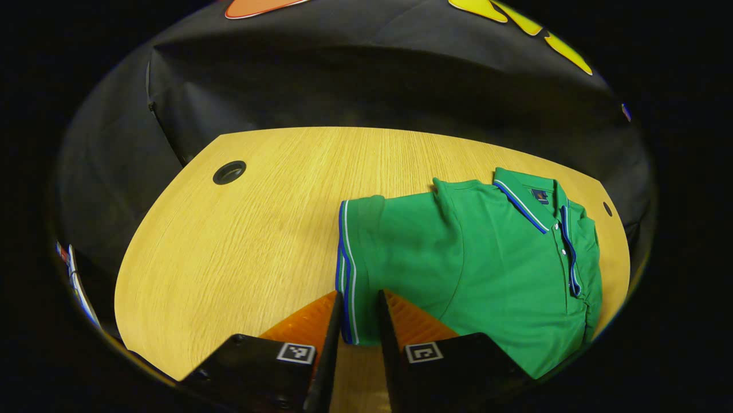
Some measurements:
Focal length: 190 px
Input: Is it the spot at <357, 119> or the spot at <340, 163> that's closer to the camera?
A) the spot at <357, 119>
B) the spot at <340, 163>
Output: B)
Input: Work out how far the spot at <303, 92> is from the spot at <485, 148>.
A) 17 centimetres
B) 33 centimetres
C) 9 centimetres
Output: B)
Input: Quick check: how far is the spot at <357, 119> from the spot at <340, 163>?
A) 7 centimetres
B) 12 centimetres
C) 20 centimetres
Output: B)
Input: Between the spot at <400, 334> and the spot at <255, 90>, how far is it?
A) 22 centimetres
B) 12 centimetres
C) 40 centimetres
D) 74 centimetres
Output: C)
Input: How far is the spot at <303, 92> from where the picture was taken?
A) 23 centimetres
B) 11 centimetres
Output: A)
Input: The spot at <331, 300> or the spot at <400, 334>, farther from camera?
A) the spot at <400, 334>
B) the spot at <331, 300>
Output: B)
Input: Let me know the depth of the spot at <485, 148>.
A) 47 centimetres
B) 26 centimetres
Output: B)
